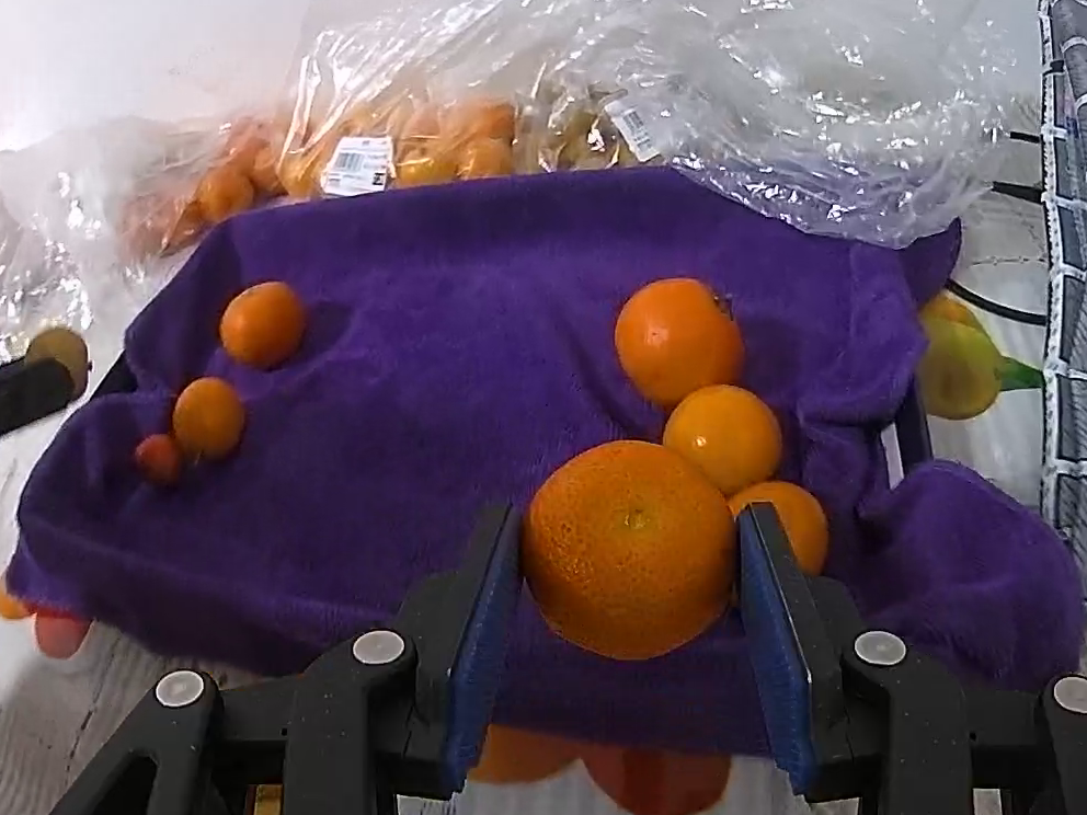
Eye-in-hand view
For a two-finger grasp, how wide is the orange fruit seen at x=630, y=559? Give it in inches. 1.4 in
What is the depth value of the purple towel seen at x=454, y=366? Give it in inches. 10.1 in
Checking: how far is the orange fruit seen at x=630, y=559 from my camera right now? Give it in inches. 4.1 in
Judging from the image, how far is the orange fruit seen at x=630, y=559 from the purple towel seen at x=454, y=366? Give it in inches. 6.7 in
